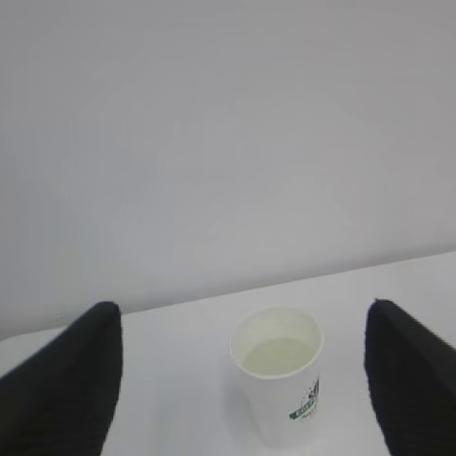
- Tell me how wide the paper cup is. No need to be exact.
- It's about 7 cm across.
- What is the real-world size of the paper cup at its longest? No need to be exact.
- Maybe 12 cm.
